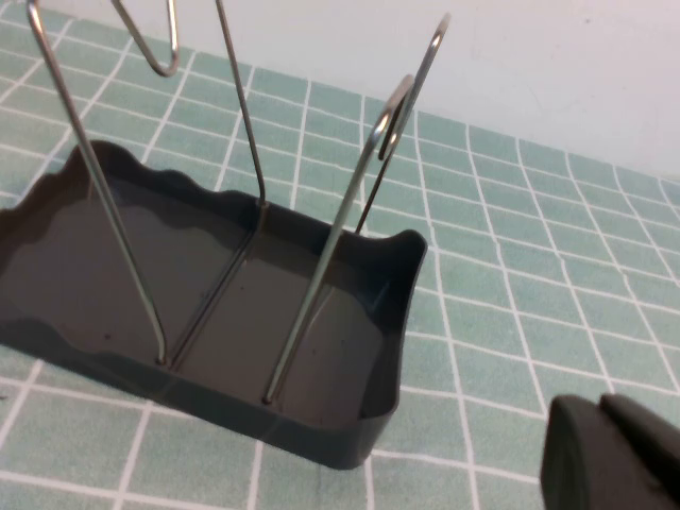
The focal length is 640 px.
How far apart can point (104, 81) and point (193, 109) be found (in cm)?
6.8

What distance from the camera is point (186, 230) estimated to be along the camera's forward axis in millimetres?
394

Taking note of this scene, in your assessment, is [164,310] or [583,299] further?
[583,299]

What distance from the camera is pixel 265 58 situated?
1.888ft

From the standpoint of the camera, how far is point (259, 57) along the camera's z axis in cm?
57.5

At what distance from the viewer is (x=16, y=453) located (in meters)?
0.265

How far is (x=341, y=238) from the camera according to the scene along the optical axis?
0.410m

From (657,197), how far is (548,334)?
29.3cm

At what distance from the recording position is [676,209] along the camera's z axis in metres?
0.625

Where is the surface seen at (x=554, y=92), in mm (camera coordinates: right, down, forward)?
(200, -163, 600)

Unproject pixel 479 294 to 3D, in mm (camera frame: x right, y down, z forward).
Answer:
(95, 17, 434)

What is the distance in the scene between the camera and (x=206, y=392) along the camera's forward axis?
29.1 cm

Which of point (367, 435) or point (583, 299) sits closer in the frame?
point (367, 435)

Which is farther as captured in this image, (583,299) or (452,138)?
(452,138)

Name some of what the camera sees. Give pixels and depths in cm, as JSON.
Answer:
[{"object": "rack", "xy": [203, 320], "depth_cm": 34.6}]

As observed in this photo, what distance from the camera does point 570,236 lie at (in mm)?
528

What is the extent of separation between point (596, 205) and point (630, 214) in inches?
1.41

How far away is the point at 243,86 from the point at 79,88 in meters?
0.134
